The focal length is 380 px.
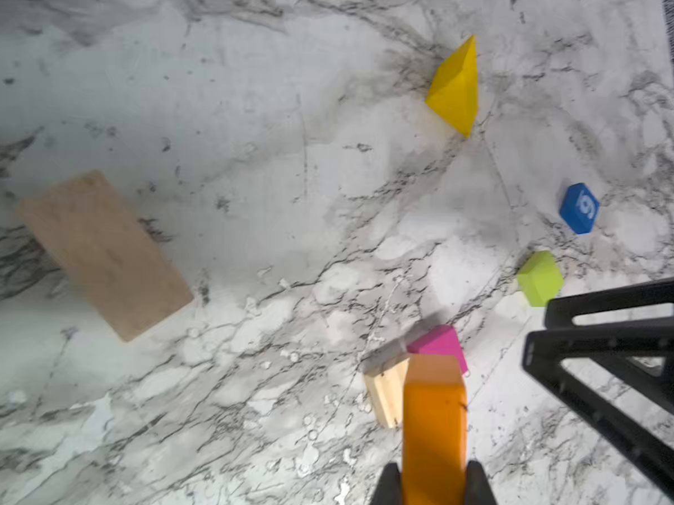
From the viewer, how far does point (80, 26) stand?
19.3 cm

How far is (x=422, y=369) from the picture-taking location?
0.091m

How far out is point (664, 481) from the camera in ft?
0.317

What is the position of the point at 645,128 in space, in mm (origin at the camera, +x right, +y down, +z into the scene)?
(340, -131, 356)

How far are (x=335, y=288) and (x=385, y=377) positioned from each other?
0.054 metres

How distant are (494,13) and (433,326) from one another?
23.7 centimetres

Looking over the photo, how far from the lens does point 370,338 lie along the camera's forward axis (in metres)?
0.221

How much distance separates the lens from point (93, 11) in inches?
7.68

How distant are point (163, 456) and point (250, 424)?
1.40 inches

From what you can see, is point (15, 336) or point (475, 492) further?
point (15, 336)

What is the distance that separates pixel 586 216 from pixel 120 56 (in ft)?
1.046

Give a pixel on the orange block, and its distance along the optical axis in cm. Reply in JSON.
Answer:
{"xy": [433, 421], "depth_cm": 7.8}

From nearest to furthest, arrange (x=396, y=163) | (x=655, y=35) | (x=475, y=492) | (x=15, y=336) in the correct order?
(x=475, y=492) < (x=15, y=336) < (x=396, y=163) < (x=655, y=35)

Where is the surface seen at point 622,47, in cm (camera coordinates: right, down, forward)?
(30.2, -20.7, 35.1)

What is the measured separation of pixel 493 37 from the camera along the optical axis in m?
0.282

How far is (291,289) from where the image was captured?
0.686ft

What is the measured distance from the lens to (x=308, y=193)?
0.716 feet

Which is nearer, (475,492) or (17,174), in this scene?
(475,492)
